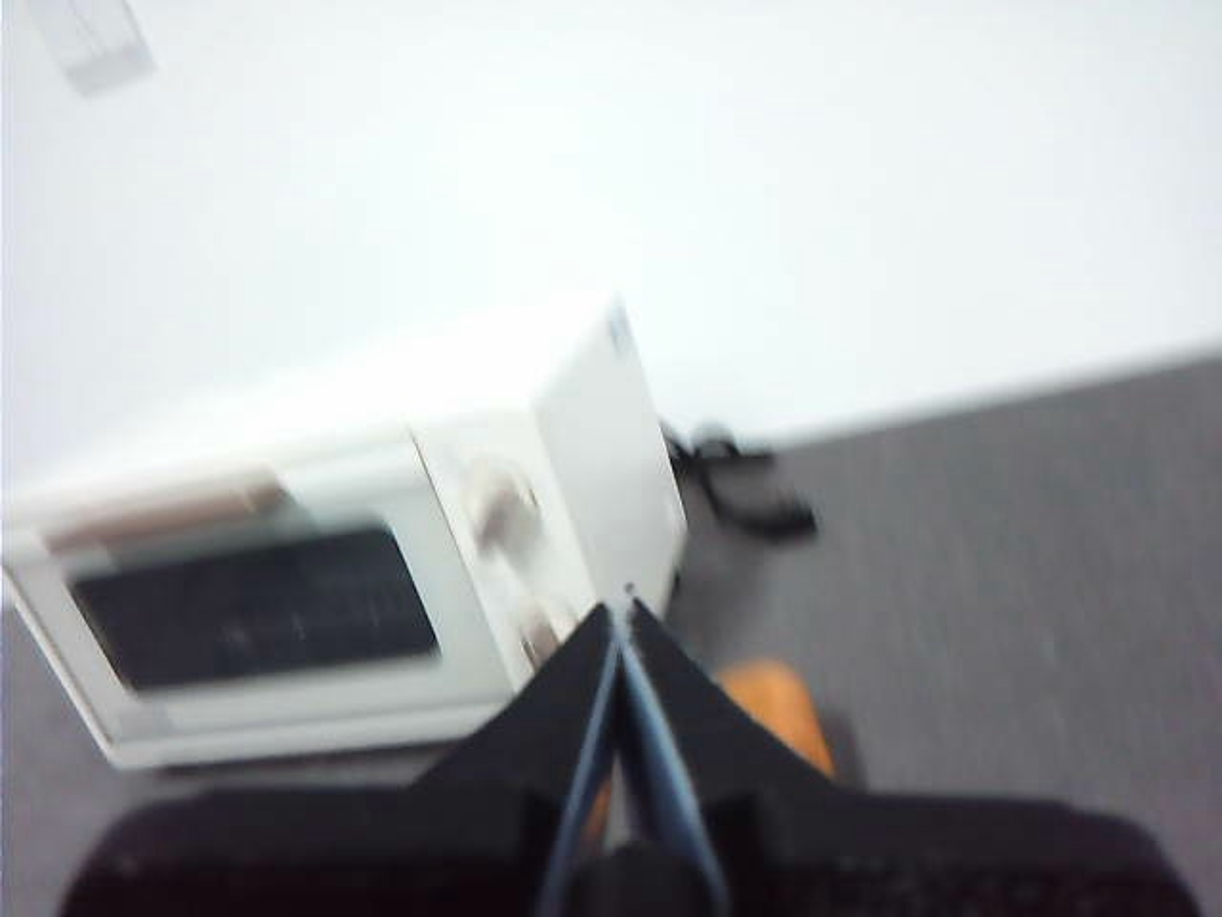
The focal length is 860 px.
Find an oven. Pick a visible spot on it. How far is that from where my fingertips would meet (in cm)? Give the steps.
Where the fingertips would meet: pixel (625, 622), depth: about 13.4 cm
Oven: pixel (365, 575), depth: about 45.8 cm
Forward = object depth - fingertip depth = 45.8 - 13.4 = 32.4 cm
Right of the fingertips: about -13.8 cm
Down from the fingertips: about 3.8 cm
Straight-line distance = sqrt(forward^2 + right^2 + down^2) = sqrt(32.4^2 + (-13.8)^2 + 3.8^2) = 35.4 cm
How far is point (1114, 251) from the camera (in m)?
0.709
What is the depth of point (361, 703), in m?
0.501
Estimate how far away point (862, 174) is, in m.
0.712
